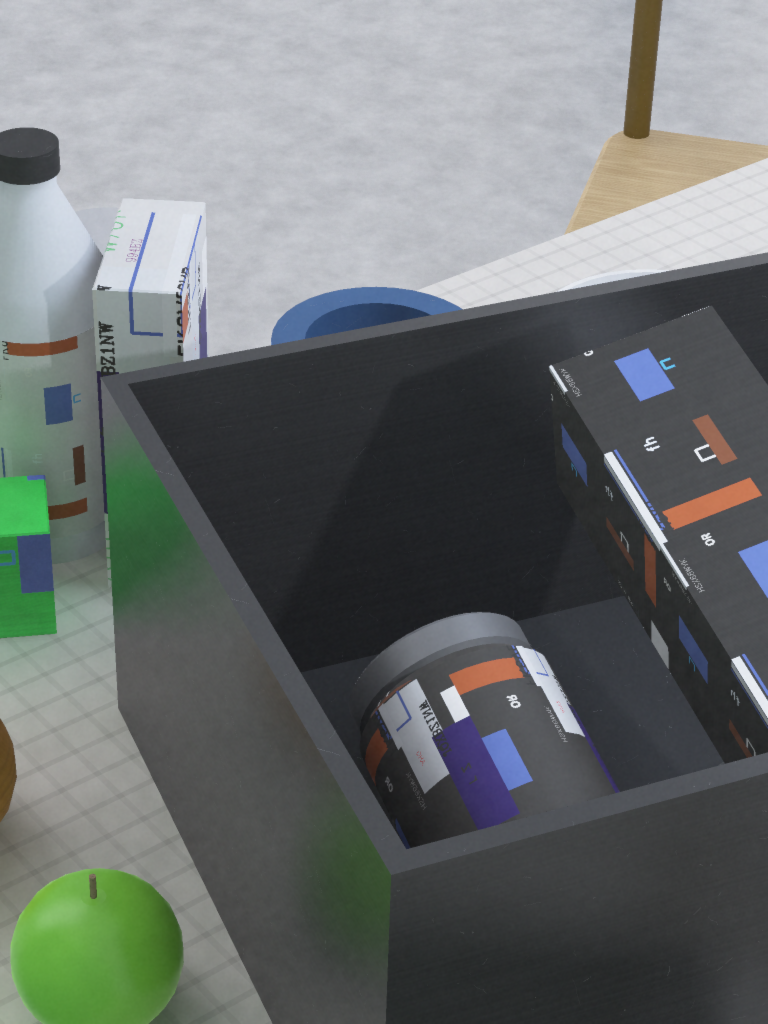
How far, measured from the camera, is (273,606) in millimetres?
1003

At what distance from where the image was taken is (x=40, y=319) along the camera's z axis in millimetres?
1021

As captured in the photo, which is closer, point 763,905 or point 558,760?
point 763,905

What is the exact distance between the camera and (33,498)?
3.415 feet

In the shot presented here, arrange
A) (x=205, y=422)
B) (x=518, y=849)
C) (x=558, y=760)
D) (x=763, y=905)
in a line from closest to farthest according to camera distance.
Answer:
1. (x=518, y=849)
2. (x=763, y=905)
3. (x=558, y=760)
4. (x=205, y=422)

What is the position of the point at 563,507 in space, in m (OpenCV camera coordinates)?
(0.081, -0.002, 1.037)

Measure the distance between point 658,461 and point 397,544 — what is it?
185 millimetres

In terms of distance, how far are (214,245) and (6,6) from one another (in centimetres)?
90.6

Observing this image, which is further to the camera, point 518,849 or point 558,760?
point 558,760

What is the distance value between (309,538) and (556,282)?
394mm

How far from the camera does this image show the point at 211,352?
296.5cm

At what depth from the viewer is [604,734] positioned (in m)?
1.00

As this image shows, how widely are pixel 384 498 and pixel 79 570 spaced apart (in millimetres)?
179

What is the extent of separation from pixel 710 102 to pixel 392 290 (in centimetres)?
250.7

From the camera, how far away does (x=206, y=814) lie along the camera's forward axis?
89.6cm

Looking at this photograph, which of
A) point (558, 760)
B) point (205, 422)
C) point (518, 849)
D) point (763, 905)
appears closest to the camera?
point (518, 849)

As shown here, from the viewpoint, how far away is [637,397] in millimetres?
877

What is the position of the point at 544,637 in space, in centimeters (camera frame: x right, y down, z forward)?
(7.3, 5.7, 105.5)

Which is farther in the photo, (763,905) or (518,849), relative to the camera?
(763,905)

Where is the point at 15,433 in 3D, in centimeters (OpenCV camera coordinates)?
(-16.8, -3.6, 105.5)

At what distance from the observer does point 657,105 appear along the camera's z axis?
11.836 feet

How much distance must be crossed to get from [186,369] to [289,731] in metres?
0.21

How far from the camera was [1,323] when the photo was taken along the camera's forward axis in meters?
1.02
